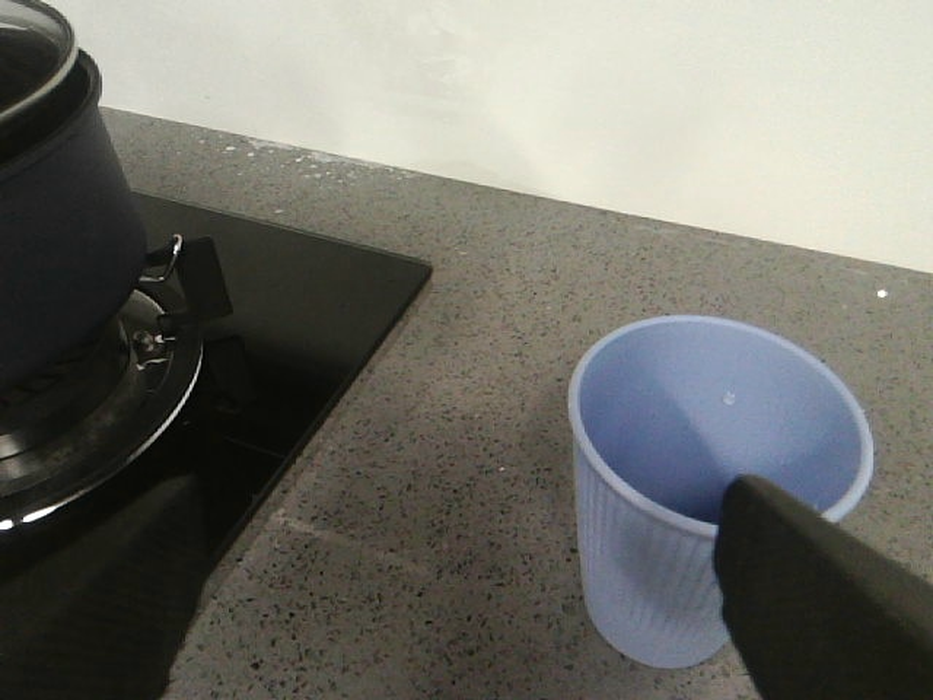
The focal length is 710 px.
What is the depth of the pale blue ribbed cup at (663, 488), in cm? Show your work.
Physical size ≈ 10.2 cm
Endpoints: (582, 575), (798, 347)
Apparent size = √((798 - 582)² + (575 - 347)²) = 314 px
Depth = focal length × physical size / apparent size = 710 × 10.2 / 314 = 23.1 cm
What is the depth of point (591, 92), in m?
0.429
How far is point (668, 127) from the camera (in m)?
0.426
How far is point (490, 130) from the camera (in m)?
0.469
